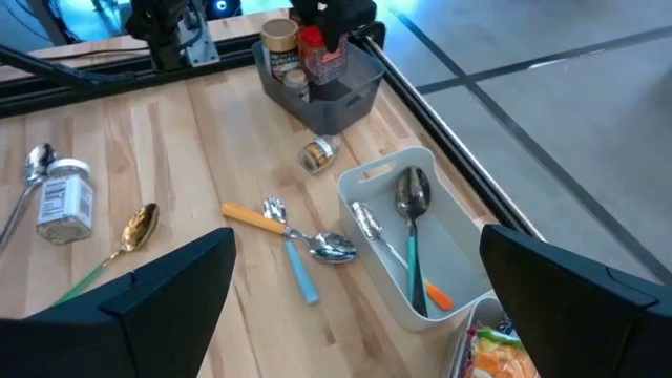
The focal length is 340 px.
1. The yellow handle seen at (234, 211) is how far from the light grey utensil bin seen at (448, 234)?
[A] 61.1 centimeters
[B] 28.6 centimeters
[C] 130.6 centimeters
B
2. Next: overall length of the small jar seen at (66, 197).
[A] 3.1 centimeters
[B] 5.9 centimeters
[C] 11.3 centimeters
C
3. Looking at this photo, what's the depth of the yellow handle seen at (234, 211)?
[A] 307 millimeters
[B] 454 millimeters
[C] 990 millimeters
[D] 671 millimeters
B
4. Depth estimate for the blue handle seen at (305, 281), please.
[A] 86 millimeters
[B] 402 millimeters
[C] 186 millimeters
B
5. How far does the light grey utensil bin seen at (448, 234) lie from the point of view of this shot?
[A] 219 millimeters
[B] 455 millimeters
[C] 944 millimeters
B
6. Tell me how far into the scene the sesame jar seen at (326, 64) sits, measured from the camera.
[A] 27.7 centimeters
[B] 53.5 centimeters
B
